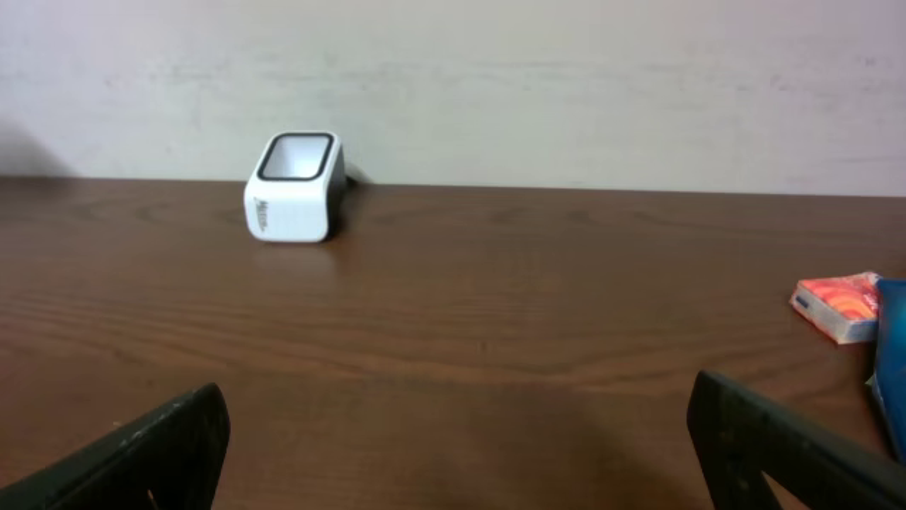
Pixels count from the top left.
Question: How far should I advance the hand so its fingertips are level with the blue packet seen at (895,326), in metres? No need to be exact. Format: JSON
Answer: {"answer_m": 0.18}

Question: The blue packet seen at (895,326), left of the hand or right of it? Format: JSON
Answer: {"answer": "right"}

